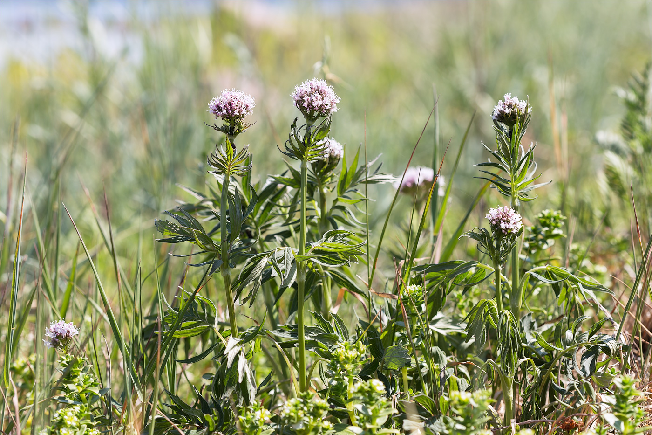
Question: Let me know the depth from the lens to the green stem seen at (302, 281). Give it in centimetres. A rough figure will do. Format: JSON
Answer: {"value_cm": 75}

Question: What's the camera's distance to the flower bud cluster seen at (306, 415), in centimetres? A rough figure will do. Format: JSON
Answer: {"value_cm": 70}

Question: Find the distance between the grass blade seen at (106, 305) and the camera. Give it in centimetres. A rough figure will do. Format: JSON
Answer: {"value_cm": 75}

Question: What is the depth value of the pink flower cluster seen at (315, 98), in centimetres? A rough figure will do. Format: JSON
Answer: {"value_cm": 71}

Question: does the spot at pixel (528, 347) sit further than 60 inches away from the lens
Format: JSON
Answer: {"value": false}

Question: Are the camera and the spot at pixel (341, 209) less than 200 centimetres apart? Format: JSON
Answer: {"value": true}

